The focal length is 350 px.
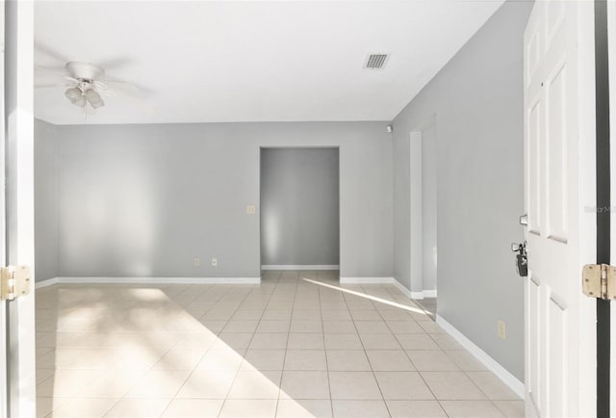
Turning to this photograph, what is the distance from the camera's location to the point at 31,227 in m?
1.17

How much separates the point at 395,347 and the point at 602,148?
2.39 m

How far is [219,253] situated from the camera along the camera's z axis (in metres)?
5.72

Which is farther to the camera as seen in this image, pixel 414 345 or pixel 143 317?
pixel 143 317

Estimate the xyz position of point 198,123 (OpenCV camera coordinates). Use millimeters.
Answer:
(-1799, -1403, 5734)

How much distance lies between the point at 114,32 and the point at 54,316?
3.17m

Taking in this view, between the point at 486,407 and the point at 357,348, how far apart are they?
1.12m

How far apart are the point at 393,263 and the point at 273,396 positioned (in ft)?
12.4

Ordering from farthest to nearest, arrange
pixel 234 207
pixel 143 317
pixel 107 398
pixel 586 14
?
1. pixel 234 207
2. pixel 143 317
3. pixel 107 398
4. pixel 586 14

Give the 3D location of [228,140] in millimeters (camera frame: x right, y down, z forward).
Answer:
(-1303, -1130, 5715)

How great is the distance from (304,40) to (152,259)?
14.4 feet

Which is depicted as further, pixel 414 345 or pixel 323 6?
pixel 414 345

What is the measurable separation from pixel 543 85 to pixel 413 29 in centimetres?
163

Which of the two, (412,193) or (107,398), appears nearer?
(107,398)

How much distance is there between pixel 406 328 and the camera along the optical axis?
3.48 metres

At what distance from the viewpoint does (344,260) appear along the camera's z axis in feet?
18.6

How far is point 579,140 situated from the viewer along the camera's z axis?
105cm

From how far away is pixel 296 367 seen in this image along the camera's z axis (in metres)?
2.63

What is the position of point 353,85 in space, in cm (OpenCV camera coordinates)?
(53, -143, 402)

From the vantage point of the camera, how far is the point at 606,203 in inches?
41.4

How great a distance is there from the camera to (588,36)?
105 centimetres

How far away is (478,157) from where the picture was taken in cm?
273

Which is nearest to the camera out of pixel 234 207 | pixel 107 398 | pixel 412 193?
pixel 107 398
